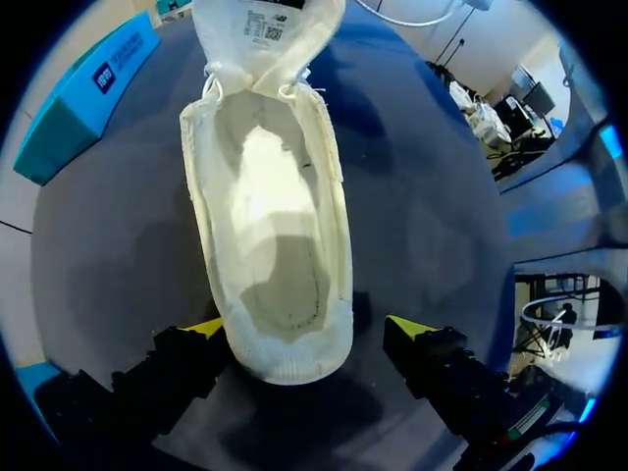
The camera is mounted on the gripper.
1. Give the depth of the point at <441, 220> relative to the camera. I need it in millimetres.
203 millimetres
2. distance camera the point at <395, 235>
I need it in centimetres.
19.2 centimetres
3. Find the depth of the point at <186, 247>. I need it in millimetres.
167 millimetres
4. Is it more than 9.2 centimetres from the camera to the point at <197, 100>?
yes
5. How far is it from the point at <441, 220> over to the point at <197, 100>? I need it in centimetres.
34.0 centimetres
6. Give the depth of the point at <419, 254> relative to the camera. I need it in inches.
7.6 inches
